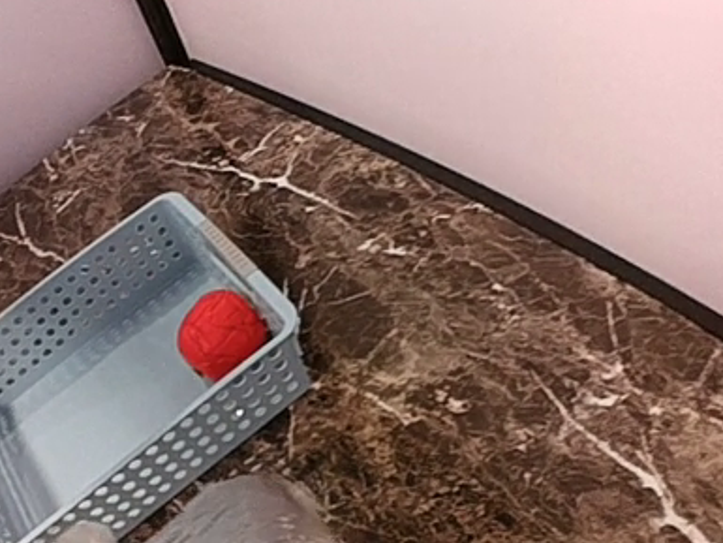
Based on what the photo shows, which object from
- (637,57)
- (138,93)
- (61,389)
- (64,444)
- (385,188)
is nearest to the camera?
(637,57)

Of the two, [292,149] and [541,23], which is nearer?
[541,23]

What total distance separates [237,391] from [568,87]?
1.060ft

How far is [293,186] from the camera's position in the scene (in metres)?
0.636

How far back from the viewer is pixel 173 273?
22.70 inches

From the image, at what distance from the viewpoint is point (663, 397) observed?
42.0cm

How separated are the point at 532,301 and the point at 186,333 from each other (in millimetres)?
267

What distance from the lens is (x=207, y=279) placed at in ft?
1.885

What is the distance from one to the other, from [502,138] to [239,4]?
370mm

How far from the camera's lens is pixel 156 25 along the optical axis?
0.859 meters

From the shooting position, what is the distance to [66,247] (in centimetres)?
65.8

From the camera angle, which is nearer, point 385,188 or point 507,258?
point 507,258

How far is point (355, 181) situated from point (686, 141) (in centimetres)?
31.9

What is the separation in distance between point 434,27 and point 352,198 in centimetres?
18.1

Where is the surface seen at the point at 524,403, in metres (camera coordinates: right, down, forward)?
(0.116, 0.092, 0.441)

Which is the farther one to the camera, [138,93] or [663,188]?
[138,93]

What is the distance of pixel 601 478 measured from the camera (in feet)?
1.288

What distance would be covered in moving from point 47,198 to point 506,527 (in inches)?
25.31

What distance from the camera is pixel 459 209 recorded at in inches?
22.57

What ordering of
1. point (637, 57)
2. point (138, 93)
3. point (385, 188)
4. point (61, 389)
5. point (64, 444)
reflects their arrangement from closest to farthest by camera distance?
point (637, 57)
point (64, 444)
point (61, 389)
point (385, 188)
point (138, 93)

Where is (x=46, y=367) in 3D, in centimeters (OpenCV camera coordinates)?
(-28.6, 8.2, 53.1)

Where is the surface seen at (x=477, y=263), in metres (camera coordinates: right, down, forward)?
(0.096, -0.007, 0.528)

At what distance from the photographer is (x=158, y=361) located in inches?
20.67
